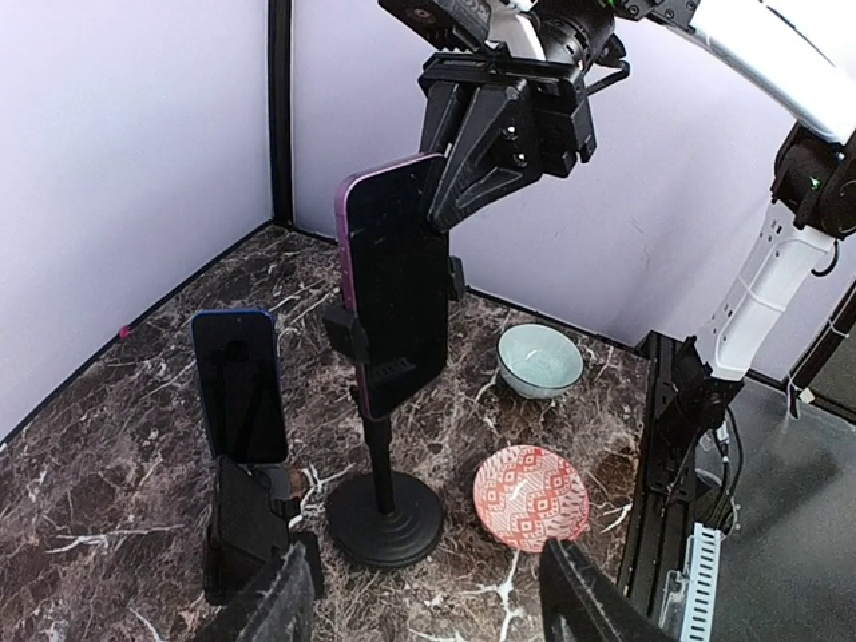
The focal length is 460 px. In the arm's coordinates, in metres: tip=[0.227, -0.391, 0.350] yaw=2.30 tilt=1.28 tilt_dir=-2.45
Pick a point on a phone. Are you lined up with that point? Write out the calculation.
Phone: at (233, 340)
Going straight down, the gripper lands: below the picture
Error right in the picture ≈ -0.137 m
Error up in the picture ≈ 0.225 m
Picture right, in the arm's axes = (cos(yaw), sin(yaw)) = (cos(2.30), sin(2.30)) = (-0.666, 0.746)
Picture up, in the arm's axes = (-sin(yaw), cos(yaw)) = (-0.746, -0.666)
Move = error right × picture right + error up × picture up = -0.137 × (-0.666, 0.746) + 0.225 × (-0.746, -0.666) = (-0.077, -0.252) m
Target = tip + move = (0.227, -0.391) + (-0.077, -0.252) = (0.150, -0.643) m
Distance to move = √((-0.077)² + (-0.252)²) = 0.264 m
Lined up (within 0.02 m)? 0.264 ≥ 0.02, so no
